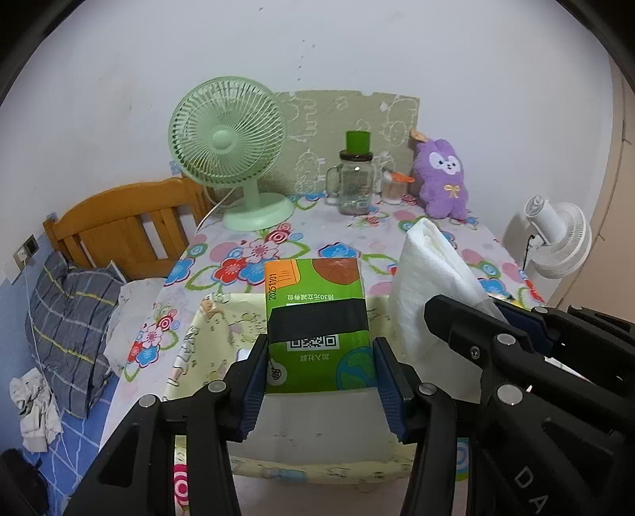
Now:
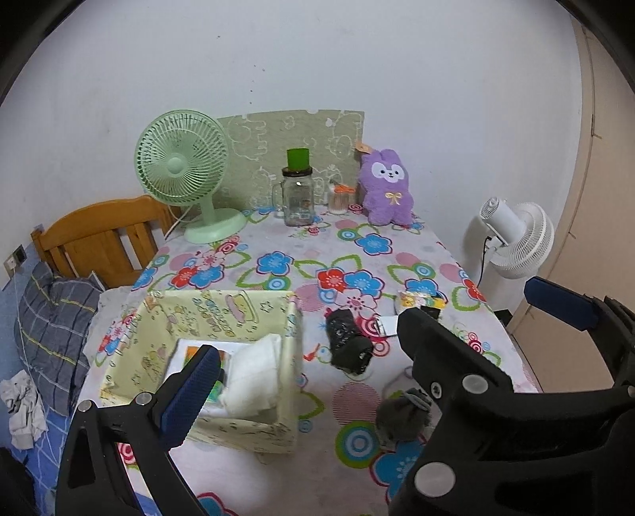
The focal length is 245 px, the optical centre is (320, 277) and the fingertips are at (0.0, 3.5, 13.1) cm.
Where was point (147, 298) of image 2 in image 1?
[205, 303]
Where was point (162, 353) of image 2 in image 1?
[223, 370]
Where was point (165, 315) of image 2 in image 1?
[227, 324]
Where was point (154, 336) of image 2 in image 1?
[214, 352]
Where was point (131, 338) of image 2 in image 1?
[188, 361]
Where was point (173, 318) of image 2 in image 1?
[237, 326]
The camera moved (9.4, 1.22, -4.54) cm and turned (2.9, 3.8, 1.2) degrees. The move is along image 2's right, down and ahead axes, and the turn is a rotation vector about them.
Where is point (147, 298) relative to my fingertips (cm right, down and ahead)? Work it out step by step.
In image 1: (205, 303)
Lens distortion: too large to triangulate
Estimated depth ≈ 25.2 cm
Right of the camera ≈ -21.8 cm
Down from the camera ≈ 2.6 cm
From the fingertips = (right, down, depth) − fingertips = (-21.8, 2.6, 25.2) − (0.0, 3.5, 13.1) = (-21.8, -0.9, 12.1) cm
Would the fingertips close on that exact spot? no
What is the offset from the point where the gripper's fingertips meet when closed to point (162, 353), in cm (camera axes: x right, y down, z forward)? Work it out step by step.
In image 1: (223, 370)
Lens distortion: too large to triangulate
Estimated depth ≈ 26.5 cm
Right of the camera ≈ -21.0 cm
Down from the camera ≈ 10.1 cm
From the fingertips = (right, down, depth) − fingertips = (-21.0, 10.1, 26.5) − (0.0, 3.5, 13.1) = (-21.0, 6.6, 13.4) cm
Would the fingertips close on that exact spot? no
